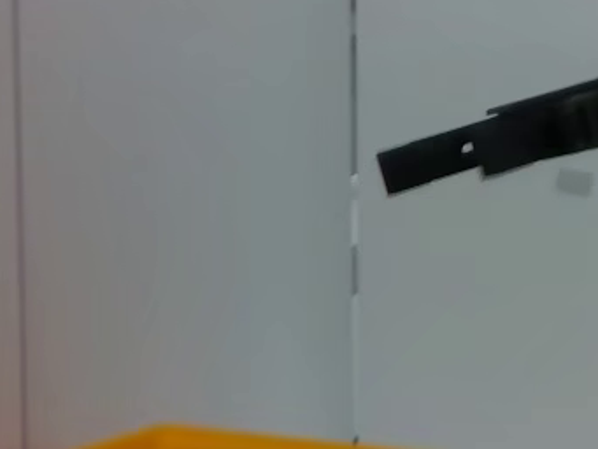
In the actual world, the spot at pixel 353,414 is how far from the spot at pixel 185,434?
Close to 0.359 m.

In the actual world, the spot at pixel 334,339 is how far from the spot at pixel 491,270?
Close to 0.145 m.

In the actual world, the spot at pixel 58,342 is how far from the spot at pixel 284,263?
Close to 0.248 m.

